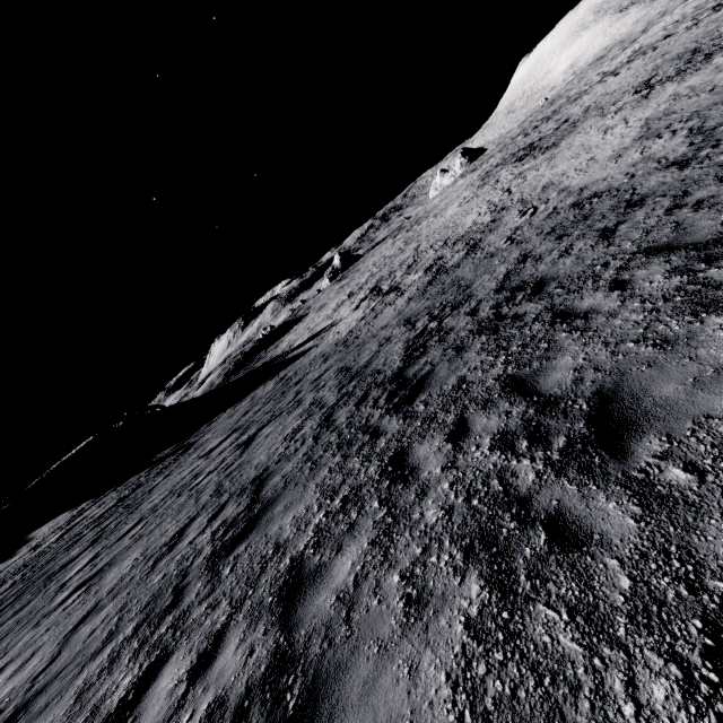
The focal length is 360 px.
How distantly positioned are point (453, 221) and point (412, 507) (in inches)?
1290

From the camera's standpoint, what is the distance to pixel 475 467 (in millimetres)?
4402

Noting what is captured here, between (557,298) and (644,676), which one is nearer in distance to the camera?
(644,676)

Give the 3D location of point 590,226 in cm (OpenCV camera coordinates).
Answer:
(663, -391, 1048)

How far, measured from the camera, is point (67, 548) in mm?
13664

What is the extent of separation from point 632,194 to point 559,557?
1198 cm

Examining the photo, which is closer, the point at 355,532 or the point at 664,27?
the point at 355,532

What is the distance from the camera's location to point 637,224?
27.6 feet

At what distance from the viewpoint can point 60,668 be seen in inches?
233

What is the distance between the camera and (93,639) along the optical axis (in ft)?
20.1

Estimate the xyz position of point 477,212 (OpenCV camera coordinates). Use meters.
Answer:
(8.94, -11.47, 27.92)

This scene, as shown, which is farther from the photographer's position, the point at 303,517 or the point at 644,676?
the point at 303,517

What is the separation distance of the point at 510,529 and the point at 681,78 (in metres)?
26.7

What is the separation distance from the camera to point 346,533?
15.4 feet

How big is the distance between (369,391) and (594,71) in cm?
8461

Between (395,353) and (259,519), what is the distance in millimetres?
6402

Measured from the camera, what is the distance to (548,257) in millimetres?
10398

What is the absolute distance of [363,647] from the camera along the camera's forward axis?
10.3 ft

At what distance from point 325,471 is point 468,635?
4.22 meters

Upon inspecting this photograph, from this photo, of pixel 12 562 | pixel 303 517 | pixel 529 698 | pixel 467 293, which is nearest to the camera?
pixel 529 698

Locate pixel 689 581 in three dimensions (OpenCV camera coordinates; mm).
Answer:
(2060, 1379, 2270)

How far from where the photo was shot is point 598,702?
6.67 feet

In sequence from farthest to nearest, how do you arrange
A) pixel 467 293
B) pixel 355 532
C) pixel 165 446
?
pixel 165 446 > pixel 467 293 > pixel 355 532
